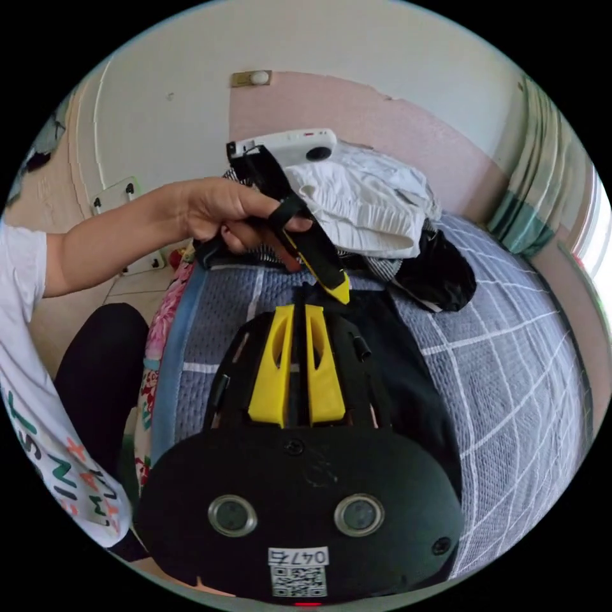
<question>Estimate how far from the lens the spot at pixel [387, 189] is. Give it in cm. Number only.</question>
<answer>34.3</answer>
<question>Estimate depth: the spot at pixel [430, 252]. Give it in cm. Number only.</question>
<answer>33.9</answer>
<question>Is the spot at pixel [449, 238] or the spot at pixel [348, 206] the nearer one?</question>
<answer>spot at pixel [348, 206]</answer>
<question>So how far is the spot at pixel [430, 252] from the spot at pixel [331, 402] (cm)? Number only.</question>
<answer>42.1</answer>
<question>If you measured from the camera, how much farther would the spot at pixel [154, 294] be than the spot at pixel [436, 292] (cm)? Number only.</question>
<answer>62.3</answer>
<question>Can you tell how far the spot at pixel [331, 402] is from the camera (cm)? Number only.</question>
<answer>6.4</answer>
